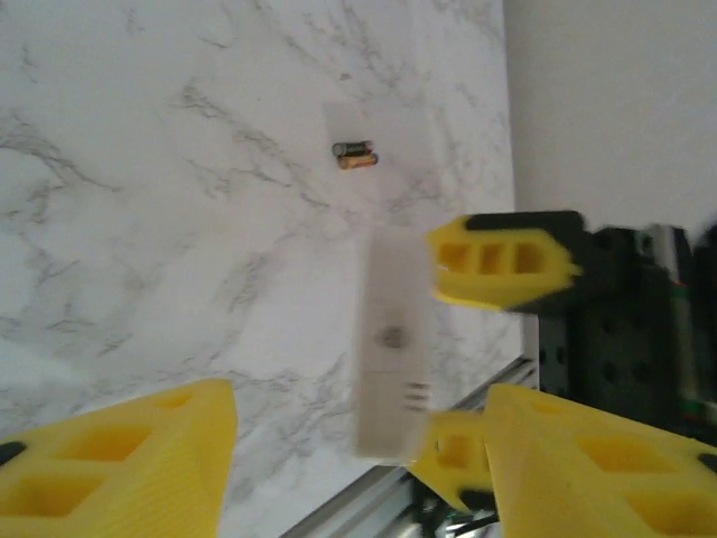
(1) Can you tell how far pixel x=64, y=182 is from the camera (centimeters)? Number only.
Solution: 18.2
(2) Depth reading at pixel x=536, y=247 (centimeters)? Number only.
Solution: 14.2
(3) Pixel x=90, y=479 or pixel x=366, y=300: which one is farther away from the camera?
Solution: pixel x=366, y=300
(4) Estimate how far from the lens pixel x=261, y=48 is. Report lengths in centimeters. Number only.
Solution: 27.3
(5) Measure the straight-line distance from pixel x=539, y=216 to pixel x=366, y=300. Report lengths in centimeters. Number only.
Solution: 8.1
